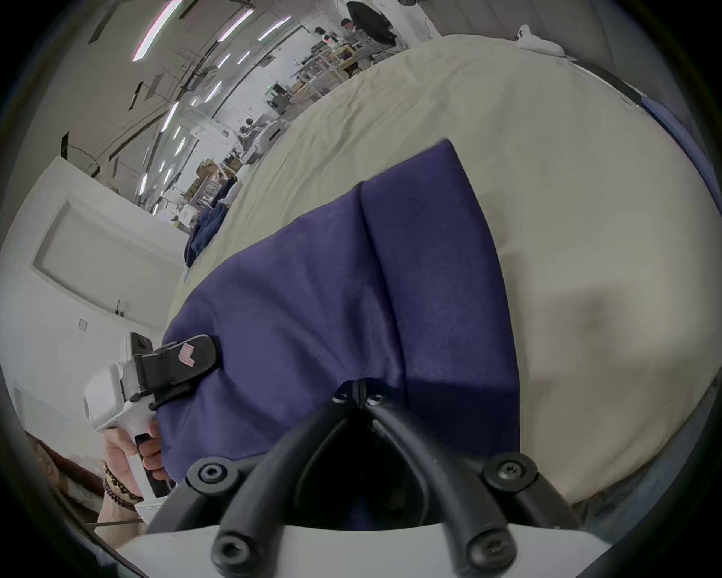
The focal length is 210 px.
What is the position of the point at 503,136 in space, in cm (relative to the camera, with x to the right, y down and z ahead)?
(11.2, -12.1, 11.5)

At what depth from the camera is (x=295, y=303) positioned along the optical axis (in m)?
0.14

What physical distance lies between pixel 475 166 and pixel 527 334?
11.8cm

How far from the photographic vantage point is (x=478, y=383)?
0.09 metres

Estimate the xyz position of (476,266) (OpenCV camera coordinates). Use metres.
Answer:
(0.058, -0.012, 0.097)

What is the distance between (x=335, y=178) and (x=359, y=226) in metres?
0.13

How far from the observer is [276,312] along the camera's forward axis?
0.481 feet

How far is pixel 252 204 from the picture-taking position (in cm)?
41.3

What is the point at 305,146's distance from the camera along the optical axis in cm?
36.1

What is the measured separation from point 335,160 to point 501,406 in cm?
29.7

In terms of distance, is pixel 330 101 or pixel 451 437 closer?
pixel 451 437

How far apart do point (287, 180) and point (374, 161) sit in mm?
206

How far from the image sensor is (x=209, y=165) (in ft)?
11.99

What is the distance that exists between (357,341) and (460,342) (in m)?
0.06

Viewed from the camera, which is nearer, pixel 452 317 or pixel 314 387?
pixel 452 317

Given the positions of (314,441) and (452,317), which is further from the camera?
(452,317)

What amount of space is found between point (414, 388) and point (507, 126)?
0.21 meters

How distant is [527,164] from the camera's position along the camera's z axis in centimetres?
9.8

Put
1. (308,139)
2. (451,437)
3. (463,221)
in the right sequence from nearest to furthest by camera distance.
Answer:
(451,437), (463,221), (308,139)

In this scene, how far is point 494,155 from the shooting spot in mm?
116

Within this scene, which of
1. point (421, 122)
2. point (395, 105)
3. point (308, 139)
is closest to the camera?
point (421, 122)

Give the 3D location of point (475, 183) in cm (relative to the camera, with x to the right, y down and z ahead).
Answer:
(7.7, -7.2, 11.9)

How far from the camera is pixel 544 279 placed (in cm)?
8.1
